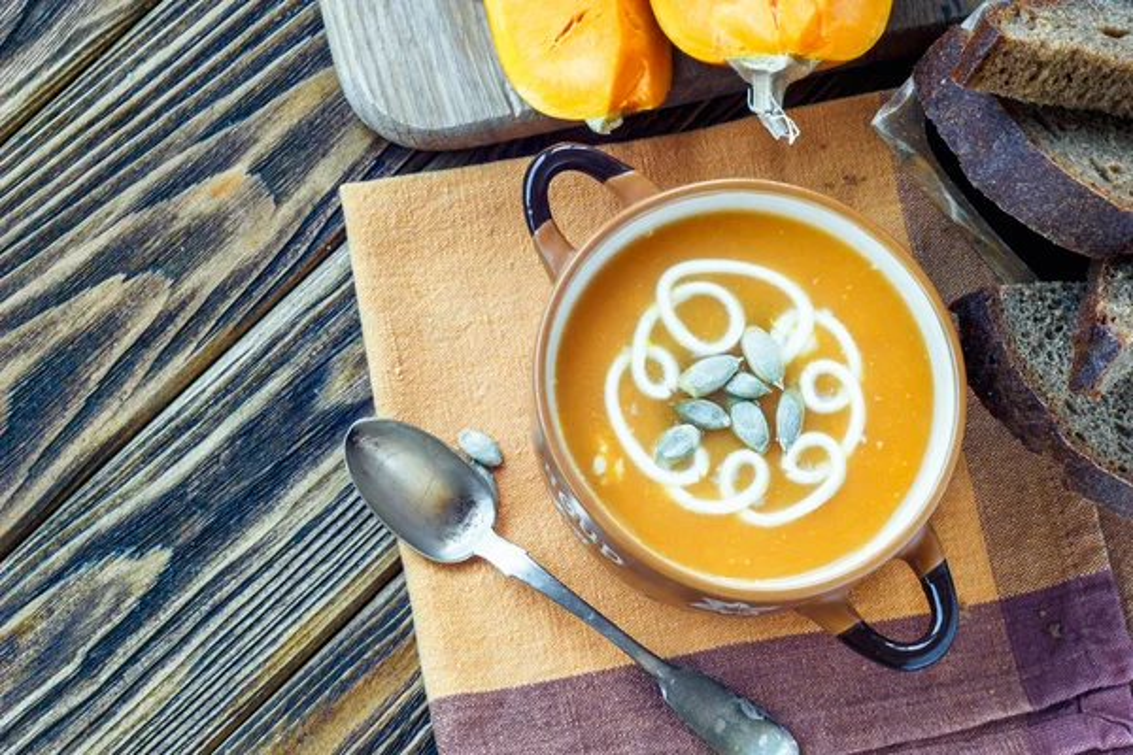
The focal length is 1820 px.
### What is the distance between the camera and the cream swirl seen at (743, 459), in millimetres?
About 557 millimetres.

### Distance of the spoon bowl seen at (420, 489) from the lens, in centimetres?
About 59.8 centimetres.

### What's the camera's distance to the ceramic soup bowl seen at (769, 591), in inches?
About 21.4 inches.

